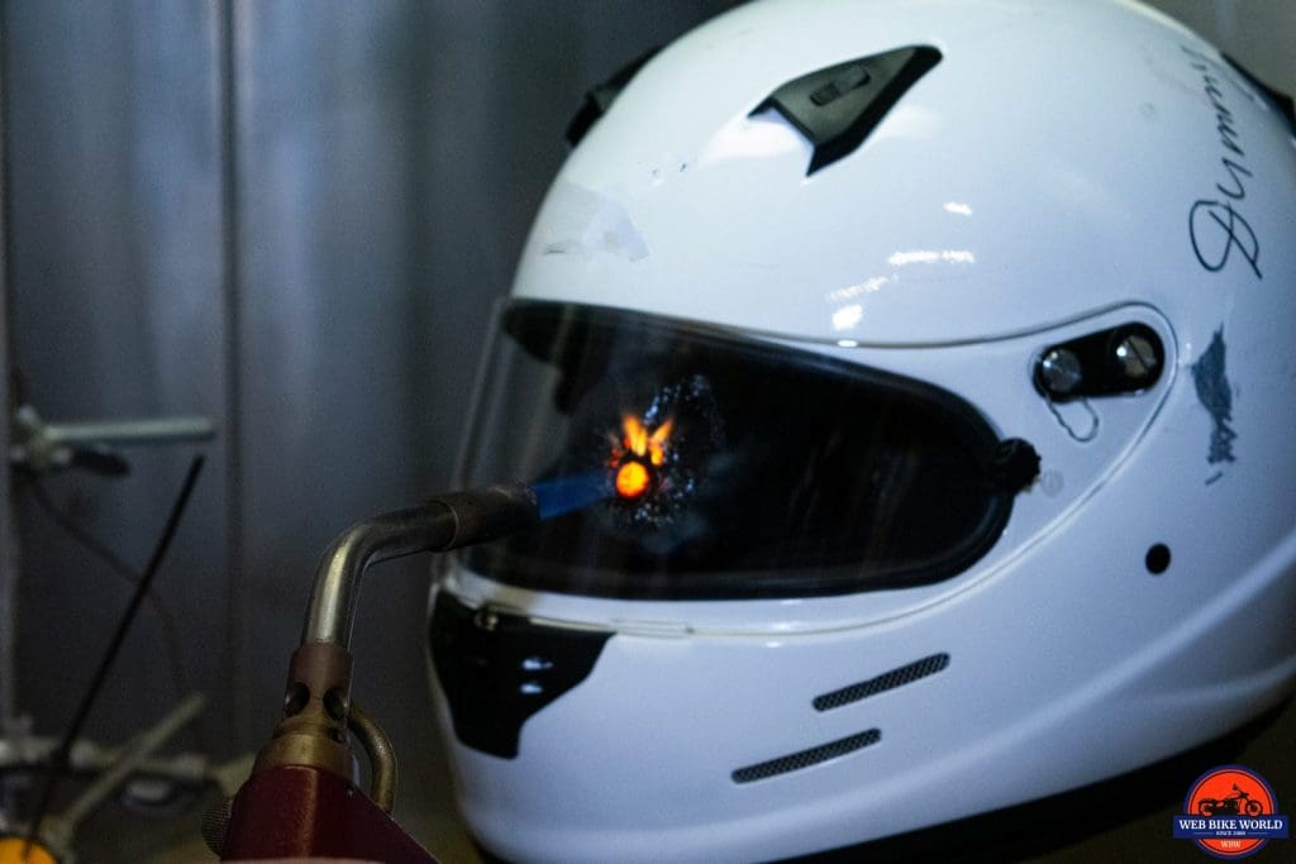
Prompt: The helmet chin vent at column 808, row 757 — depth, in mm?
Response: 611 mm

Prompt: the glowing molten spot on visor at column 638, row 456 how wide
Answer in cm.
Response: 2.3 cm

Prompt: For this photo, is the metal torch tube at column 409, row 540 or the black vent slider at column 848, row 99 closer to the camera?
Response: The metal torch tube

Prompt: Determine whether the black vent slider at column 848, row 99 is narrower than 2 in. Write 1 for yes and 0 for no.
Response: 1

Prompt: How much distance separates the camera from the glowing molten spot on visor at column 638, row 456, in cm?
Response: 62.4 cm

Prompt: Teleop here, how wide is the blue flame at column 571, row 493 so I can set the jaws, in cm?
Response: 1.1 cm

